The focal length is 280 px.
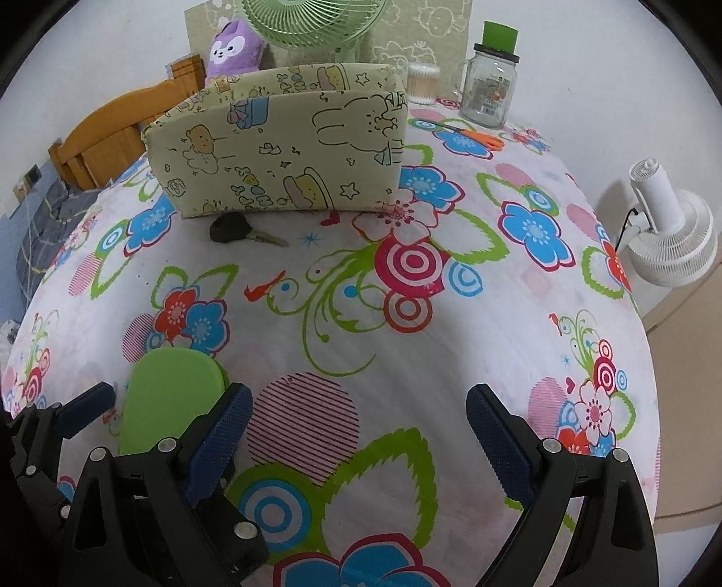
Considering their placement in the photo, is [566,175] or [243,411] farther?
[566,175]

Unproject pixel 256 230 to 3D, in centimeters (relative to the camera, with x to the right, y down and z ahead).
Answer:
(-7.9, -6.1, 19.9)

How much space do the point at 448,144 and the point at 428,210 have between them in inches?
5.97

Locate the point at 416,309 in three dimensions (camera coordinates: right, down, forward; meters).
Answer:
(0.034, 0.000, 0.163)

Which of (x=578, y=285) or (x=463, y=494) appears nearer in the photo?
(x=463, y=494)

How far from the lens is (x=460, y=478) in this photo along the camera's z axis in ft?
0.370

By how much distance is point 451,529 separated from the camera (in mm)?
99

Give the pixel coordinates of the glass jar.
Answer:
[490, 86]

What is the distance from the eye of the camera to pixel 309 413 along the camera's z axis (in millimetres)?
132

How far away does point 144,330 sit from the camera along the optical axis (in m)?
0.154

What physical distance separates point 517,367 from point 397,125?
162mm

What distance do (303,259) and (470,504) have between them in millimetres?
179

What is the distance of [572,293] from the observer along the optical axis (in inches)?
6.75

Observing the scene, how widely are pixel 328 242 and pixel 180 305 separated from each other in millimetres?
115

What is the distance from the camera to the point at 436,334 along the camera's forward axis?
15.5 centimetres

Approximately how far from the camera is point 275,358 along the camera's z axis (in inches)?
5.79

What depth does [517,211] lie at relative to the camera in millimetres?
219
